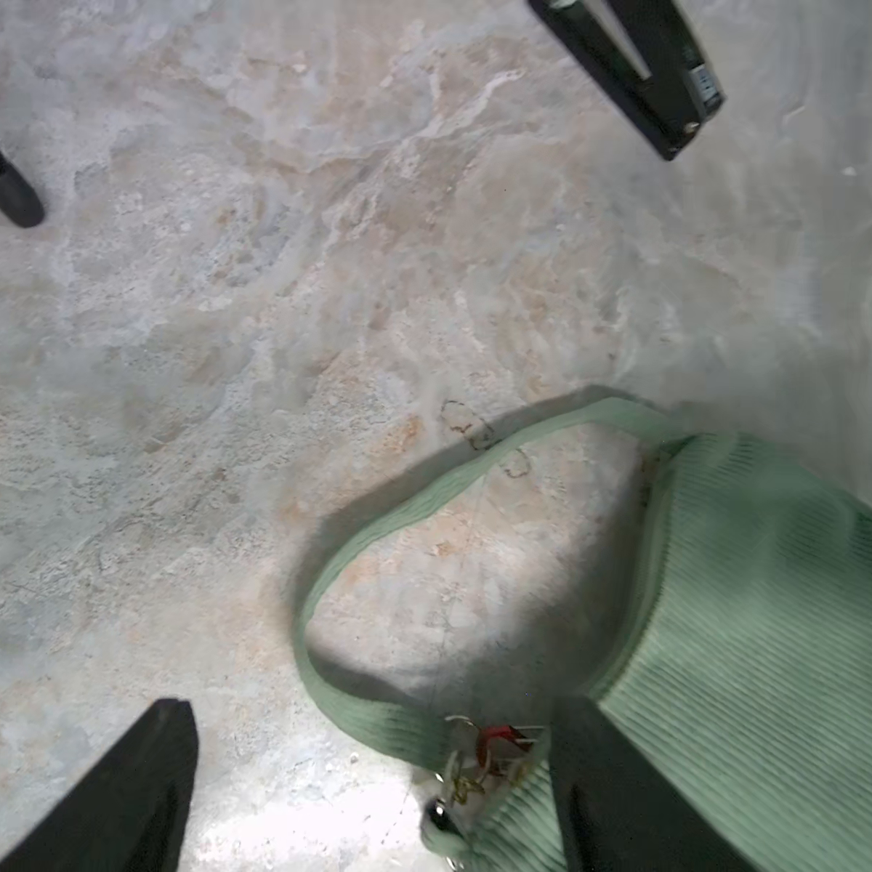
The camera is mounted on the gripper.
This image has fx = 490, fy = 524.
### teleop check: sideways distance from claw to the sage-green bag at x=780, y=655 in m? No need to be exact. Leave out the unit. Positive means right.
+0.18

### remaining gripper advance to the sage-green bag in m? No need to be exact. Leave out the unit.
0.09

